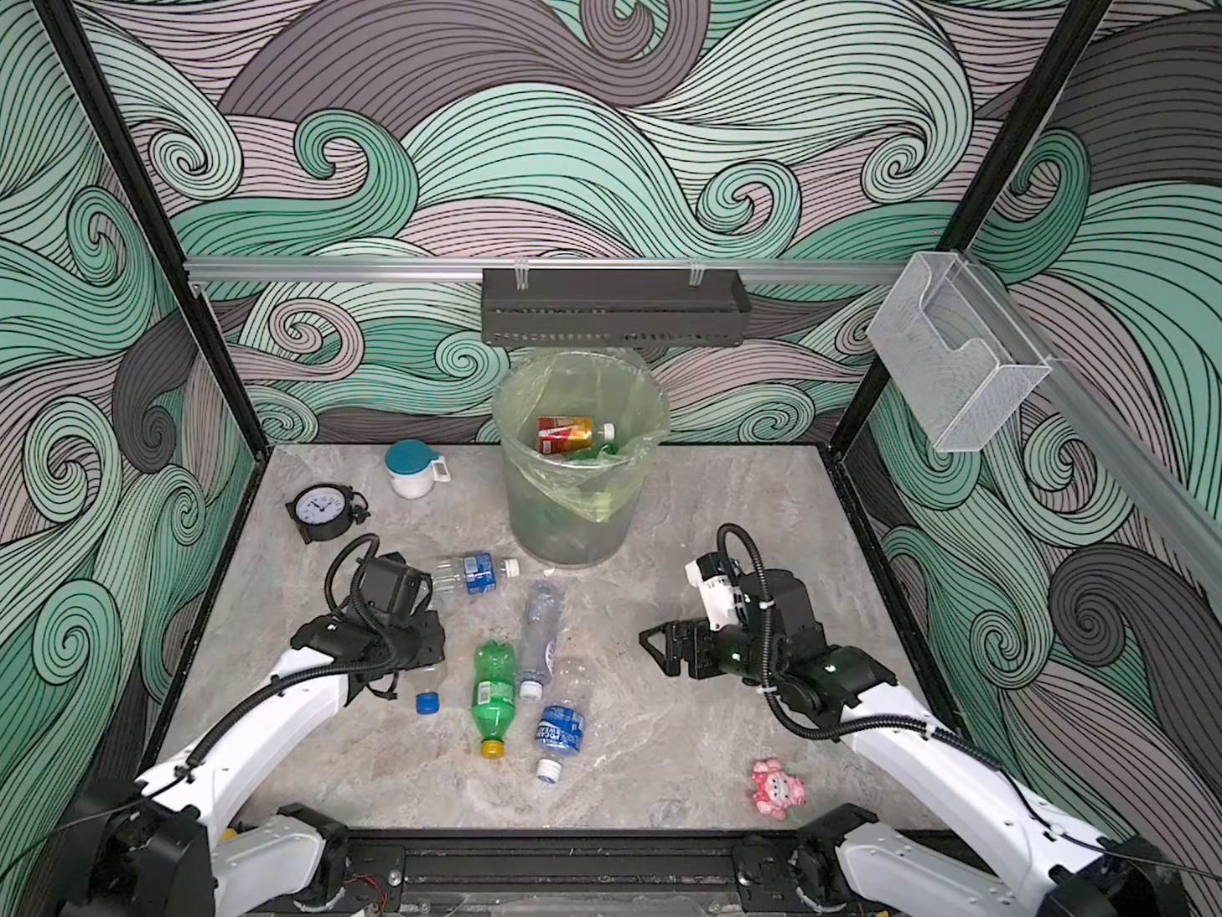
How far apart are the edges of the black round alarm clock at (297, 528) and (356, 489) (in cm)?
12.5
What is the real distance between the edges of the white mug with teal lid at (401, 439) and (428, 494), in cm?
11.5
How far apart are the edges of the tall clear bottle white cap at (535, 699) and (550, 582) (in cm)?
18.9
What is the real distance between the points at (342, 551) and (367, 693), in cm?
18.1
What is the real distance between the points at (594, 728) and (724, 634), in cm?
26.9
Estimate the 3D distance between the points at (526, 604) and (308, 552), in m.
0.400
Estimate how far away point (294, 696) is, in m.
0.522
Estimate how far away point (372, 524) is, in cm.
111.1
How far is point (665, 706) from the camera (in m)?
0.897
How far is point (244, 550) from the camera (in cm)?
108.2
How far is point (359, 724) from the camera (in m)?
0.878
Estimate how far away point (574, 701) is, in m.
0.837
